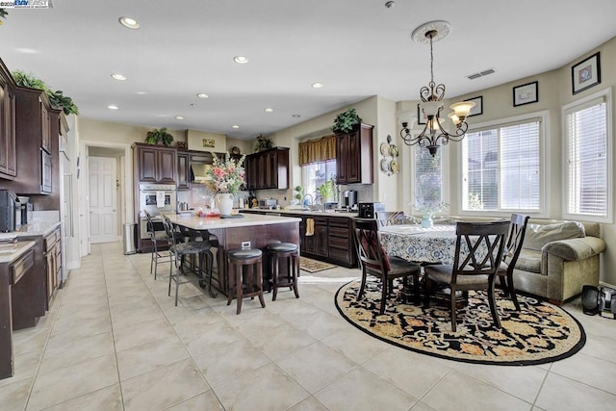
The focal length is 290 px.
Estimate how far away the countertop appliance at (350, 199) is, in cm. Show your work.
Edge pixels: (350, 190), (350, 210)
Physical span ≈ 37.9 cm
Span in pixels = 210 - 190 = 20 px
Distance = focal length · physical span / span in pixels = 290 · 37.9 / 20 = 549.5 cm
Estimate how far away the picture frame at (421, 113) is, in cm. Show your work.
Edge pixels: (419, 103), (420, 125)
Physical span ≈ 38.7 cm
Span in pixels = √((420 - 419)² + (125 - 103)²) = 22 px
Distance = focal length · physical span / span in pixels = 290 · 38.7 / 22 = 510.1 cm
